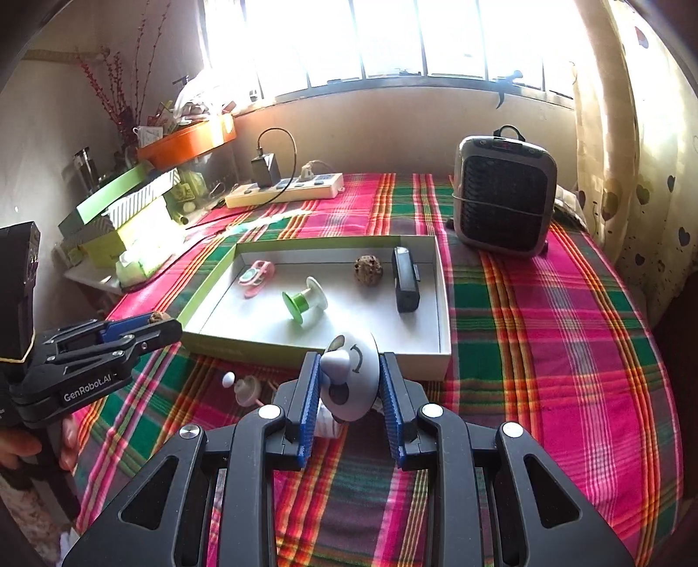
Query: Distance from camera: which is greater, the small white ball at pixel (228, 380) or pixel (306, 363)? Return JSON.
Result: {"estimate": "small white ball at pixel (228, 380)"}
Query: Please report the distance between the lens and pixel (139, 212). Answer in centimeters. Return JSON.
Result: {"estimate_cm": 40.6}
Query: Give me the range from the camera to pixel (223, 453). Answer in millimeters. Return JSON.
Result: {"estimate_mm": 63}
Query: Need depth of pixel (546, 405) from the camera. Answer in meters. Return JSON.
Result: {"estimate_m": 0.146}
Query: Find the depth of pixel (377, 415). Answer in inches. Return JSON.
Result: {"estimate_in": 6.8}
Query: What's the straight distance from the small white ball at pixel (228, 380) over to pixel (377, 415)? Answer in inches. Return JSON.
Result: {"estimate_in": 4.3}
